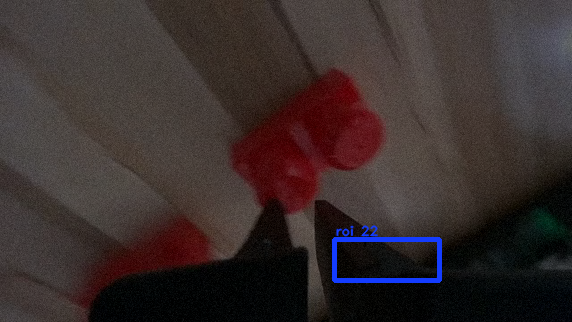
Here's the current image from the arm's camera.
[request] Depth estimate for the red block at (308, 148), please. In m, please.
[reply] 0.127
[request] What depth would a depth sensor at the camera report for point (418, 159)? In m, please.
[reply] 0.169
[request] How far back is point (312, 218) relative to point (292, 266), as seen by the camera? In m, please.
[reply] 0.129
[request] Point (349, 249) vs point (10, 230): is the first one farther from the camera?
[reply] no
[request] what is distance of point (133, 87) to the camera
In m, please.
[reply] 0.117
